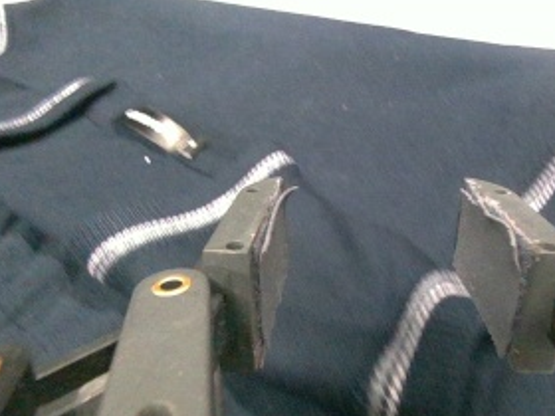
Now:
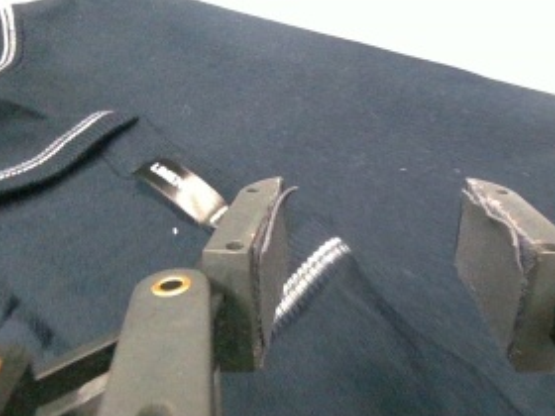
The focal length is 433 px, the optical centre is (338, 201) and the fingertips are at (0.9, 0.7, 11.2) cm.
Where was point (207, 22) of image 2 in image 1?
[178, 10]
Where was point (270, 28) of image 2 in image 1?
[233, 10]
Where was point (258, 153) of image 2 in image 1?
[221, 104]
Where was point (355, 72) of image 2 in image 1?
[305, 37]
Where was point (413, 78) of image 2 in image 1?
[354, 38]
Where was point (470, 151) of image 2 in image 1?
[402, 89]
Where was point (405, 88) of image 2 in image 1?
[347, 45]
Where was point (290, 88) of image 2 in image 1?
[249, 54]
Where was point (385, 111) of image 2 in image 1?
[330, 65]
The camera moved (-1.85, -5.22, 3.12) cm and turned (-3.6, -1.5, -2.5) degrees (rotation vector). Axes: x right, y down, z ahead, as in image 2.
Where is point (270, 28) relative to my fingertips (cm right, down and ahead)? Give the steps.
In image 1: (233, 10)
Lens distortion: small
Corrected for the turn = (233, 10) rotated by (3.6, 1.5, 2.5) degrees = (251, -27)
Disparity in y = -27 − 28 = -55 px
Pixels from centre = -27 − 201 = -228 px
Depth = (focal length × move down − pixels from centre × move ahead) ÷ disparity = (433 × (-5.22) − (-228) × 3.12) ÷ (-55) = (-2260.26 − (-711.36)) ÷ (-55) = -1548.9 ÷ (-55) = 28.2 cm
Right of the camera = (x − centre x) × depth ÷ focal length = (270 − 338) × 28.2 ÷ 433 = -4.4 cm
Down from the camera = (y − centre y) × depth ÷ focal length = (28 − 201) × 28.2 ÷ 433 = -11.3 cm
From the fingertips = (right, down, depth) − fingertips = (-4.4, -11.3, 28.2) − (0.9, 0.7, 11.2) = (-5.3, -12.0, 17.0) cm
Between the fingers? no
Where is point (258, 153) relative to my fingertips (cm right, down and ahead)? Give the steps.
In image 1: (221, 104)
Lens distortion: small
Corrected for the turn = (221, 104) rotated by (3.6, 1.5, 2.5) degrees = (236, 71)
Disparity in y = 71 − 153 = -82 px
Pixels from centre = 71 − 201 = -130 px
Depth = (focal length × move down − pixels from centre × move ahead) ÷ disparity = (433 × (-5.22) − (-130) × 3.12) ÷ (-82) = (-2260.26 − (-405.6)) ÷ (-82) = -1854.66 ÷ (-82) = 22.6 cm
Right of the camera = (x − centre x) × depth ÷ focal length = (258 − 338) × 22.6 ÷ 433 = -4.2 cm
Down from the camera = (y − centre y) × depth ÷ focal length = (153 − 201) × 22.6 ÷ 433 = -2.5 cm
From the fingertips = (right, down, depth) − fingertips = (-4.2, -2.5, 22.6) − (0.9, 0.7, 11.2) = (-5.1, -3.2, 11.4) cm
Between the fingers? no
